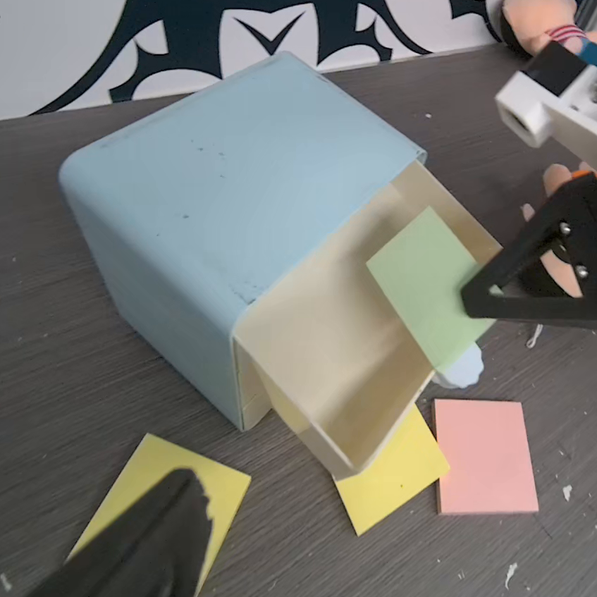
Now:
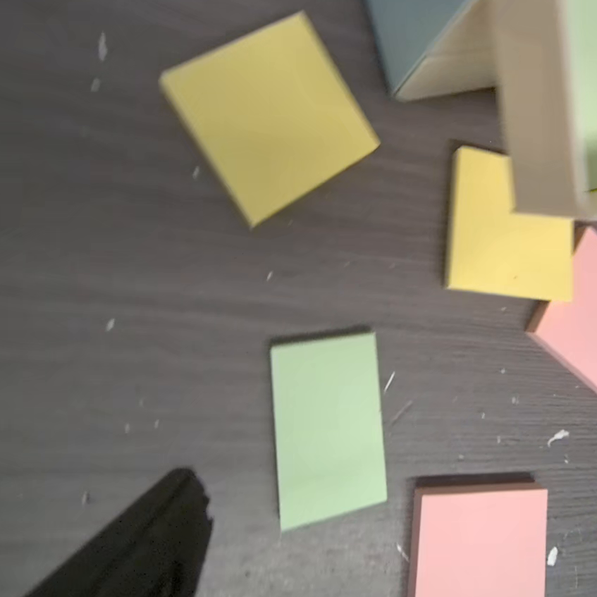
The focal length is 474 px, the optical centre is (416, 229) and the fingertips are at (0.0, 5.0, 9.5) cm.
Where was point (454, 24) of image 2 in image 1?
[240, 388]
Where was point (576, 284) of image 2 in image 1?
[447, 452]
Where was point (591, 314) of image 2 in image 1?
[474, 461]
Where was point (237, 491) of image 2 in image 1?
out of view
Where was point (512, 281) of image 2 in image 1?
[401, 490]
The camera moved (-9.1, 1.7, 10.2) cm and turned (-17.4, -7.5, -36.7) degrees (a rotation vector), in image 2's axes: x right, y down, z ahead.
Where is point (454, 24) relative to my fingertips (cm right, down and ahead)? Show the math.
Match in image 1: (240, 388)
Lens distortion: small
Corrected for the turn = (240, 388) rotated by (17.4, 7.5, 36.7) degrees = (295, 136)
Parallax in x = 295 − 454 = -159 px
Pixels from centre = 295 − 416 = -121 px
Depth = (focal length × move right − pixels from centre × move ahead) ÷ parallax = (474 × (-9.1) − (-121) × 10.2) ÷ (-159) = (-4313.4 − (-1234.2)) ÷ (-159) = -3079.2 ÷ (-159) = 19.4 cm
Right of the camera ≈ 1.5 cm
Down from the camera ≈ -7.8 cm
From the fingertips = (right, down, depth) − fingertips = (1.5, -7.8, 19.4) − (0.0, 5.0, 9.5) = (1.5, -12.8, 9.9) cm
Between the fingers? no
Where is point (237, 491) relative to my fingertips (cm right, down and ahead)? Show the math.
Match in image 1: out of view, so can't triangulate
Depth by eye ≈ 21.6 cm
Right of the camera ≈ -8.2 cm
Down from the camera ≈ 11.3 cm
From the fingertips = (right, down, depth) − fingertips = (-8.2, 11.3, 21.6) − (0.0, 5.0, 9.5) = (-8.2, 6.3, 12.1) cm
Between the fingers? no
